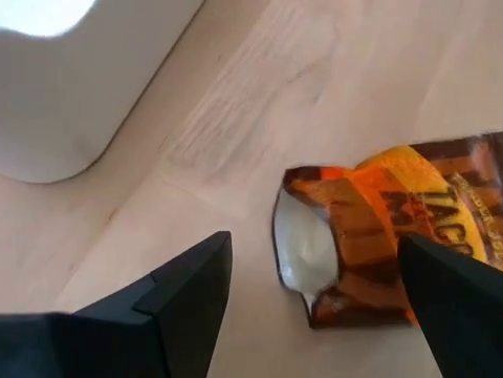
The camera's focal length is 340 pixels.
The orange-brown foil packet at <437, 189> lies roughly 0.08 metres from the fingertips.
